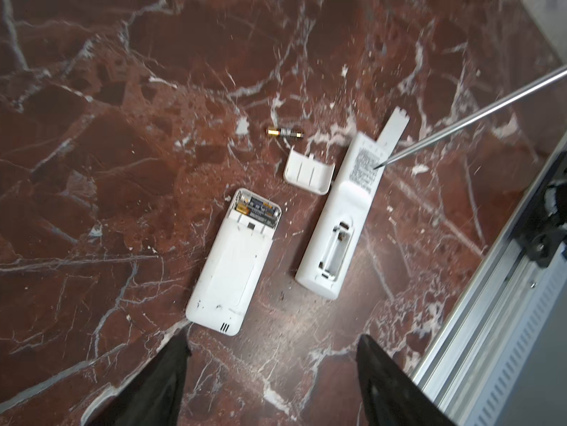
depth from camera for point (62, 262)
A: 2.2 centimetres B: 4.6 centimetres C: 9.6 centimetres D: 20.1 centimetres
D
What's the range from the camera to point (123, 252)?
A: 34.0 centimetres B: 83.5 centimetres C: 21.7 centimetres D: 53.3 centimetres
C
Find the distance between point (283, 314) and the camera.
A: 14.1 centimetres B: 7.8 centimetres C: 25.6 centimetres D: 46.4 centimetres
C
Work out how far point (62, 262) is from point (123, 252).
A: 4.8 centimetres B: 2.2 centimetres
A
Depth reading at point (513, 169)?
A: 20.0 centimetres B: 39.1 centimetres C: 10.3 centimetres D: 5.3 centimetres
B
